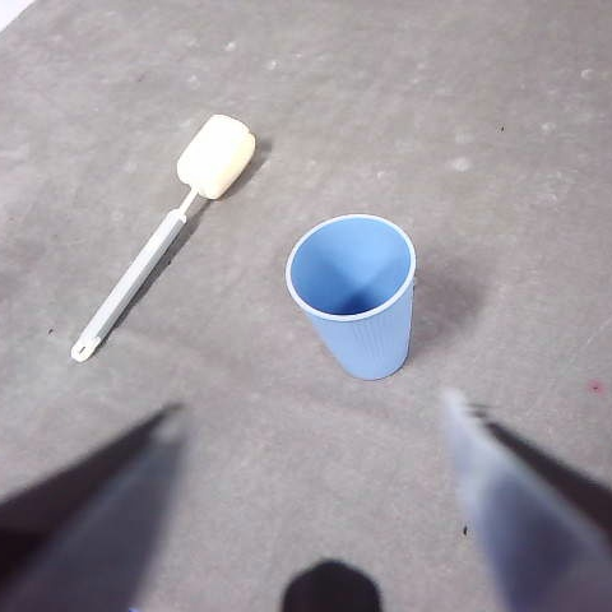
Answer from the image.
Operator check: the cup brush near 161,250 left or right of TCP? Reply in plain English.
left
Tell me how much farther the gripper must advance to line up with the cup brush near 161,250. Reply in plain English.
That'd be 39.9cm.
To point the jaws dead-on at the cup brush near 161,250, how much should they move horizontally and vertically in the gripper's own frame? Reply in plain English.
Move 14.8cm to the left and 7.4cm down.
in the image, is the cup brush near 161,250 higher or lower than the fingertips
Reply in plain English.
In the image, the cup brush near 161,250 appears higher than the fingertips.
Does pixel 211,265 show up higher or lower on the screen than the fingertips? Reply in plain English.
In the image, pixel 211,265 appears higher than the fingertips.
